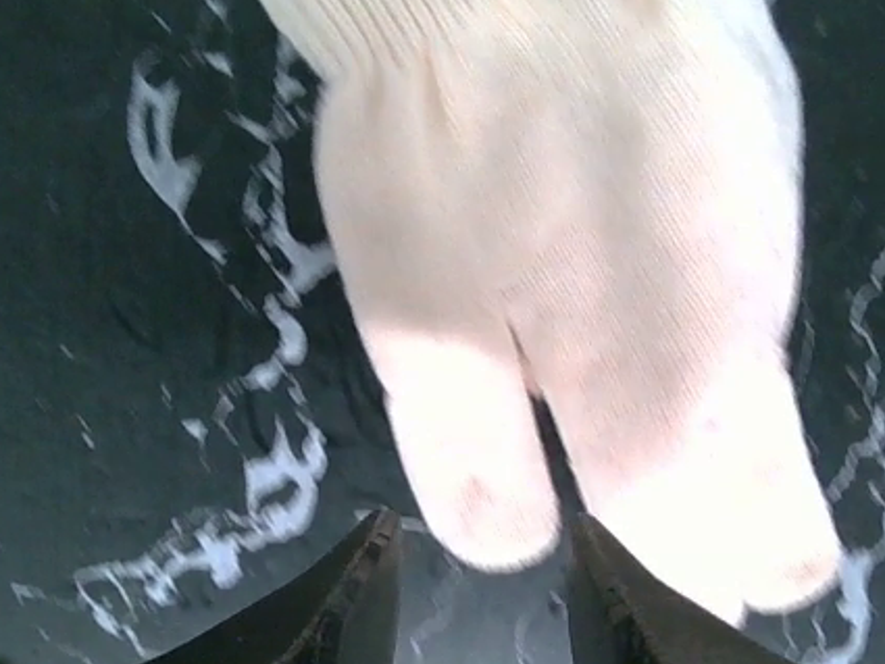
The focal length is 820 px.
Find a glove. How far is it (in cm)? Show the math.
Location: (559, 159)
Edge pixels: (355, 317), (801, 160)
Size in pixels = √((801 − 355)² + (317 − 160)²) = 473 px
Actual size ≈ 9.7 cm
Depth = focal length × actual size ÷ size in pixels = 820 × 9.7 ÷ 473 = 16.8 cm
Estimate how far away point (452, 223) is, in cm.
16.8
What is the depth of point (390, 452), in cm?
18.6
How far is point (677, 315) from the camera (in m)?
0.17
